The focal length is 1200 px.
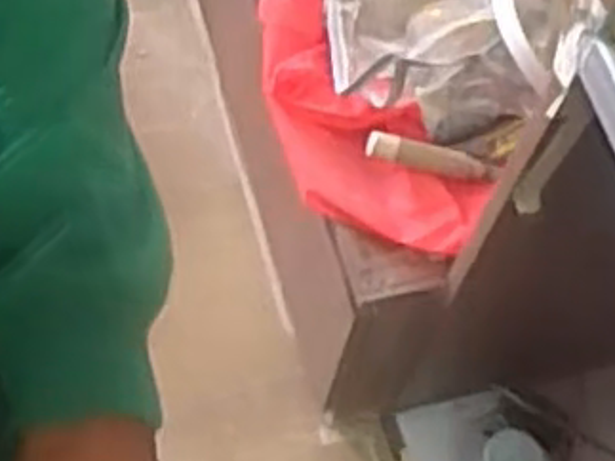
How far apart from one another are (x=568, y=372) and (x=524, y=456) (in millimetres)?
256

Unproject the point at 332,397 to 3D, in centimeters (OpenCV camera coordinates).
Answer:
(3.2, 21.9, 157.9)

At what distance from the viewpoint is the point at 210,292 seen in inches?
65.16

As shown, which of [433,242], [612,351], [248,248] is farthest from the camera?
[248,248]

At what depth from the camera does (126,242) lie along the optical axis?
0.389 metres

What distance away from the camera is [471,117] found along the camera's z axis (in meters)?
1.274

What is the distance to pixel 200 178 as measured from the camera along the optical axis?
171.6 centimetres

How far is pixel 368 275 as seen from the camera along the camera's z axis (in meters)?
1.228

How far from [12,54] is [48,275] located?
7.8 cm

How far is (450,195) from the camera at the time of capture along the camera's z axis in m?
1.224

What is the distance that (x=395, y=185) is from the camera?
123.1cm

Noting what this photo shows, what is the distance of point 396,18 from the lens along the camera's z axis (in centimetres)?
129.9

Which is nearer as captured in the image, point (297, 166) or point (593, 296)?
point (297, 166)

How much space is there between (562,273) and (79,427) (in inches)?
46.87

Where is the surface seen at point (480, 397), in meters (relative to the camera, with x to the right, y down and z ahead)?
(0.217, 0.210, 1.522)

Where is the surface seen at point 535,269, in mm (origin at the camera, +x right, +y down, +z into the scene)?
(282, 48, 1504)

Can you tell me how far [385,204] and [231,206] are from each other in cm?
50.1

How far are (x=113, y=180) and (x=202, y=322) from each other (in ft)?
4.130

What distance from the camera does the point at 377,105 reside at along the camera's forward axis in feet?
4.058

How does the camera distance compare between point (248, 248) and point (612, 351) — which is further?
point (248, 248)

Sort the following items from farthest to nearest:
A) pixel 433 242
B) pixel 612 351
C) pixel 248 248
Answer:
1. pixel 248 248
2. pixel 612 351
3. pixel 433 242

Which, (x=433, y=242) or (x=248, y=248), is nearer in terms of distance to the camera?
(x=433, y=242)

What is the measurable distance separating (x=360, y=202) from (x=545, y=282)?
0.369 meters
